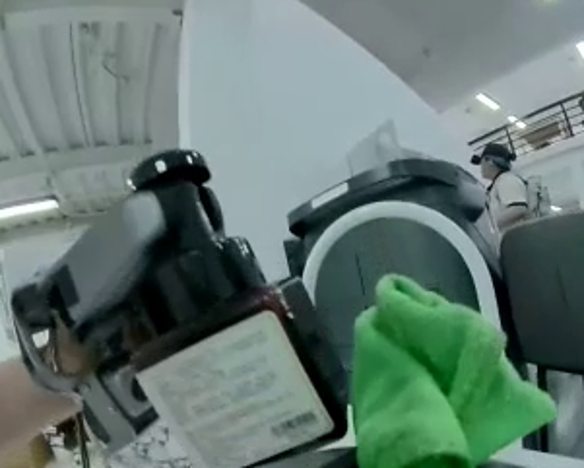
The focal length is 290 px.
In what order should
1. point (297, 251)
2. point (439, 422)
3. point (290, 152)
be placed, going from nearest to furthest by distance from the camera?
point (439, 422), point (297, 251), point (290, 152)

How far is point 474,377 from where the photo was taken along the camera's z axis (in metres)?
0.07

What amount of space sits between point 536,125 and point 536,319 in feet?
19.19

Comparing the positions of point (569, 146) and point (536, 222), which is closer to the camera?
point (536, 222)

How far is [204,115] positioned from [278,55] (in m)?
1.75

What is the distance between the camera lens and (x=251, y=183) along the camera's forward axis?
3.163 feet

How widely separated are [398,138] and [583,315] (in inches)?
70.27

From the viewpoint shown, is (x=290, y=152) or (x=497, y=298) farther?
(x=290, y=152)

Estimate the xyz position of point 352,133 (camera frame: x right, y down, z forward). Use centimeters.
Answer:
(45.8, -85.0, 245.5)

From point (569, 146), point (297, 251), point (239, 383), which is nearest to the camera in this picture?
point (239, 383)

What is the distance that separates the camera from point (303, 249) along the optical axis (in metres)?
0.97

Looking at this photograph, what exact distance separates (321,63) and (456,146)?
1.85 meters

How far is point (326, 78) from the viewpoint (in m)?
2.52

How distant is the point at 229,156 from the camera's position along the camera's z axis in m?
0.96

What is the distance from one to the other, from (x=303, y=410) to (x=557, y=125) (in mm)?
6407

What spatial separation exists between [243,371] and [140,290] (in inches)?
2.52

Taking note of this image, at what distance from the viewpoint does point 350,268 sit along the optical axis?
78.2 centimetres

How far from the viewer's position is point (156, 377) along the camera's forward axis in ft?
0.34

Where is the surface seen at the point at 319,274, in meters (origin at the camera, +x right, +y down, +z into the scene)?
(0.078, 0.120, 0.885)

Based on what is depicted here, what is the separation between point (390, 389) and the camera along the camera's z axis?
0.262ft

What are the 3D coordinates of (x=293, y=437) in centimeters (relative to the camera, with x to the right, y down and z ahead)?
(-0.4, 7.4, 9.6)

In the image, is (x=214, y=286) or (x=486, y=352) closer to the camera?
(x=486, y=352)

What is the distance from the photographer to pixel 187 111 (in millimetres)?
945
